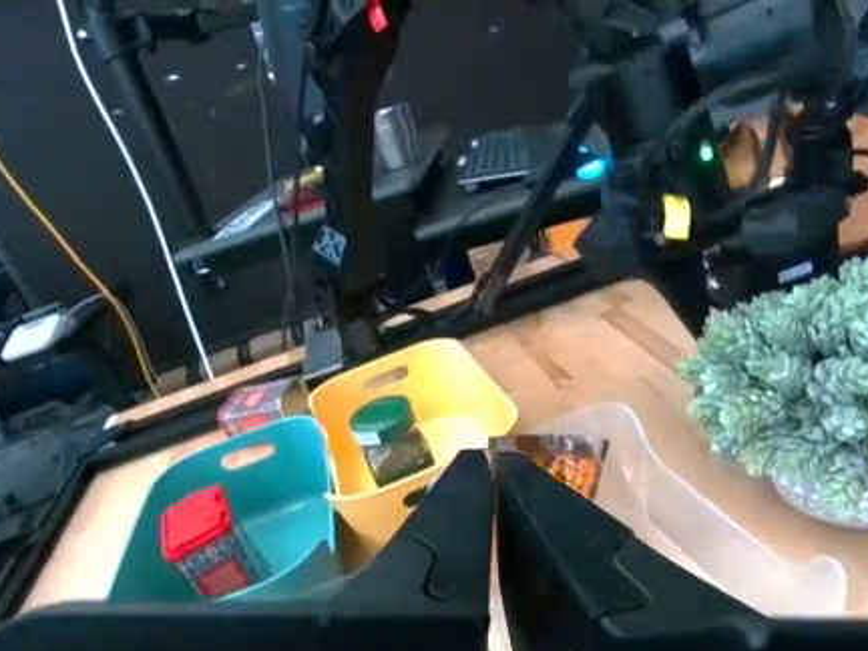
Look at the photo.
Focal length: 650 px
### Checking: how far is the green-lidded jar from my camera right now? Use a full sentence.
In camera coordinates, the green-lidded jar has a depth of 17.1in.

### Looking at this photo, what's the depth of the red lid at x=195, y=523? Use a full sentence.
The distance from the camera to the red lid at x=195, y=523 comes out to 17.5in.

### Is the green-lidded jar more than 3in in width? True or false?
False

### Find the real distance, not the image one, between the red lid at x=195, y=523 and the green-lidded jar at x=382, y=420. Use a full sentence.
distance from the red lid at x=195, y=523 to the green-lidded jar at x=382, y=420 is roughly 5.8in

